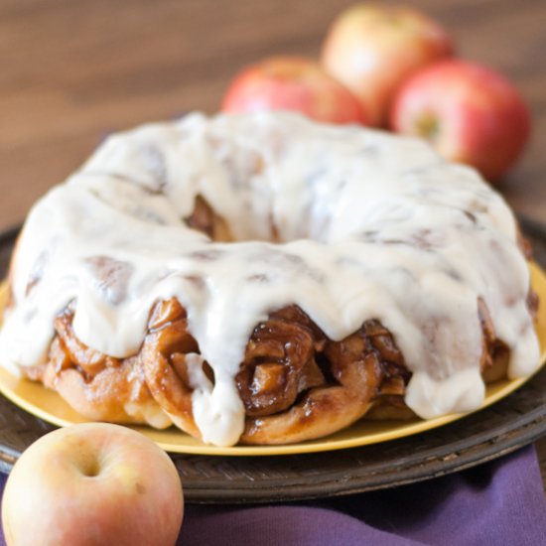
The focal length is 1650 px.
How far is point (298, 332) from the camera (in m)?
0.644
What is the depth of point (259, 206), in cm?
77.4
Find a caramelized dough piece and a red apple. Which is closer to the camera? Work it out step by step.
Caramelized dough piece: at (277, 367), depth ≈ 64.4 cm
Red apple: at (293, 91), depth ≈ 97.5 cm
Comparison: 64.4 < 97.5
Closer to the camera: caramelized dough piece
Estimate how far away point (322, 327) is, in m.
0.646
